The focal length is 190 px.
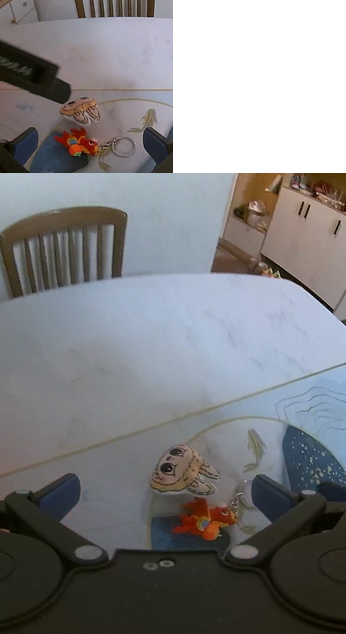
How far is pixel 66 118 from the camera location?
25.7 centimetres

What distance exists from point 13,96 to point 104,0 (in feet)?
2.978

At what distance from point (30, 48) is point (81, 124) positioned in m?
0.290

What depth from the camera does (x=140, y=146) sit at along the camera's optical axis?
0.747 feet

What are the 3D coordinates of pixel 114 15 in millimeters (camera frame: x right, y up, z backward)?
(163, 419, -1091)

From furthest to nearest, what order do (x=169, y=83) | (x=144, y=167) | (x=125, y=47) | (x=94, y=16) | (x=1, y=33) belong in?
(x=94, y=16) → (x=1, y=33) → (x=125, y=47) → (x=169, y=83) → (x=144, y=167)

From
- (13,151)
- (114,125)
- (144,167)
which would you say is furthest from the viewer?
(114,125)

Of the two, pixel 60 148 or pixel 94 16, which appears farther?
pixel 94 16

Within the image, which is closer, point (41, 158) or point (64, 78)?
point (41, 158)

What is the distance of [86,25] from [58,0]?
2.543ft

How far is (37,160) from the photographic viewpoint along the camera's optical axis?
9.05 inches

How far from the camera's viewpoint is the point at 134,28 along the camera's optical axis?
46.5 cm

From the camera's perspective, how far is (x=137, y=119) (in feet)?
0.858

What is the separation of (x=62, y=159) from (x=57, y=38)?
325 millimetres

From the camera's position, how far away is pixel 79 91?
1.050 feet

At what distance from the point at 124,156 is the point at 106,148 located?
0.081 ft

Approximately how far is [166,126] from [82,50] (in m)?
0.246

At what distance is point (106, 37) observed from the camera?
446 mm

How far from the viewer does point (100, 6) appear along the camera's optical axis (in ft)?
3.435

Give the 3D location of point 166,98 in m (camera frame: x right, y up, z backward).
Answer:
(0.123, -0.019, -0.281)

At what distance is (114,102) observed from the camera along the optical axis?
0.954 feet

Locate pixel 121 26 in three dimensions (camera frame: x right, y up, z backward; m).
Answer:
(0.089, 0.154, -0.478)

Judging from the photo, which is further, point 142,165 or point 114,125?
point 114,125
